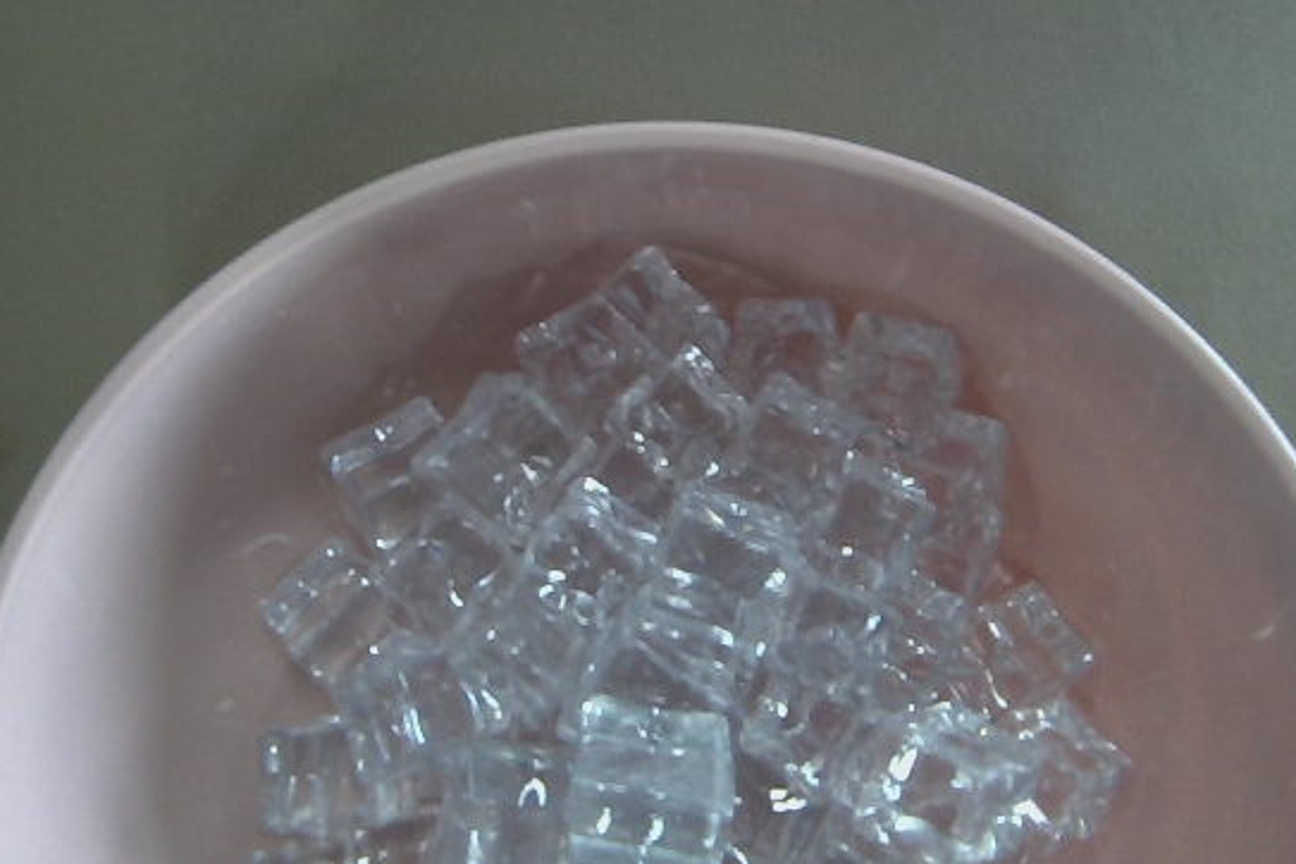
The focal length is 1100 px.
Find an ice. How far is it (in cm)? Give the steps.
Location: (366, 461)
Edge pixels: (372, 425), (418, 514)
Size in the image = √((418 - 372)² + (514 - 425)²) = 100 px
True size ≈ 1.9 cm
Depth = focal length × true size / size in the image = 1100 × 1.9 / 100 = 20.9 cm
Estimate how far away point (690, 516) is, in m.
0.20
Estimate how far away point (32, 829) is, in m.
0.17
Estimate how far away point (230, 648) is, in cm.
21.3
